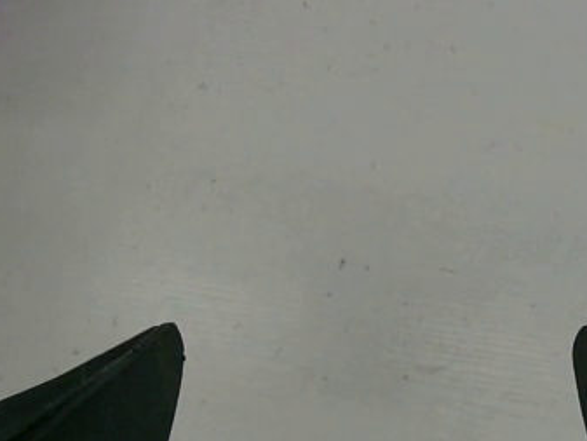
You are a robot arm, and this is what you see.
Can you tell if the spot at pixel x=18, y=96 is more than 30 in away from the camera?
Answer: no
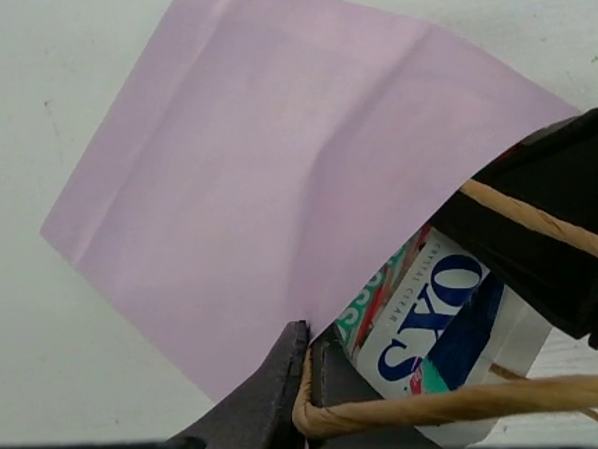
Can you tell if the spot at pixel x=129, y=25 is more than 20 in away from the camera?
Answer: no
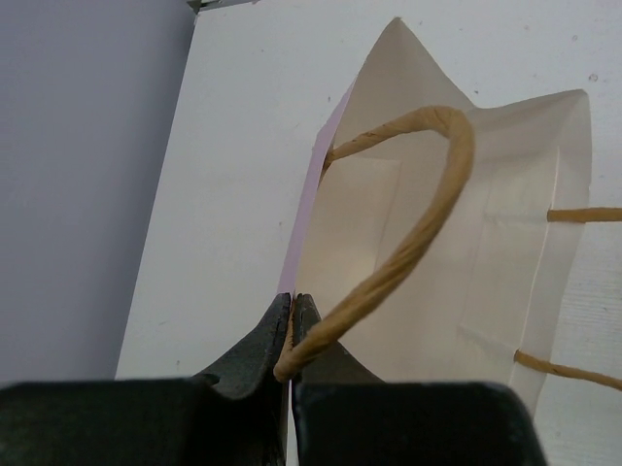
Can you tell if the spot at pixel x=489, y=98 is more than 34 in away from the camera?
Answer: no
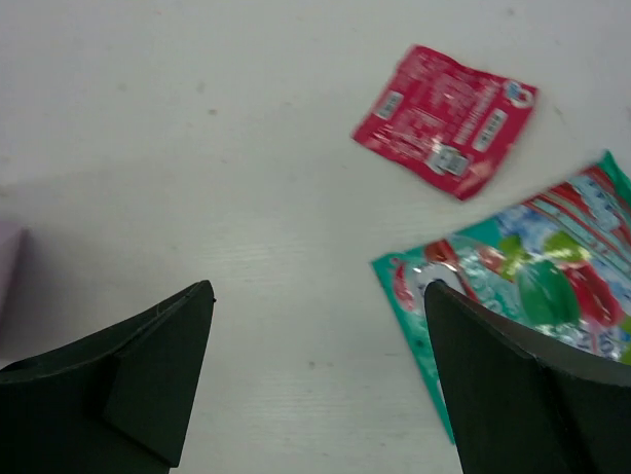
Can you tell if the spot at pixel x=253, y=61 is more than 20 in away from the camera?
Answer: no
